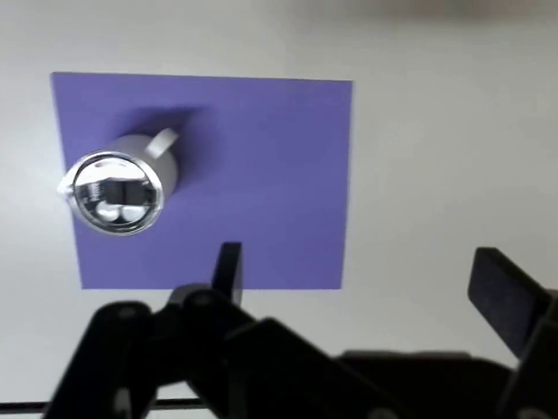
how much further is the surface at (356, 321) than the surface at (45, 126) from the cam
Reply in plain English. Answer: 10.7 cm, approximately.
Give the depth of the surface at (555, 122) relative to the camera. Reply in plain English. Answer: 51.0 cm from the camera.
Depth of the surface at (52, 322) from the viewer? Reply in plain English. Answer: The surface at (52, 322) sits about 54.9 cm away.
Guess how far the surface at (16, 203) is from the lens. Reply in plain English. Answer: 49.6 cm.
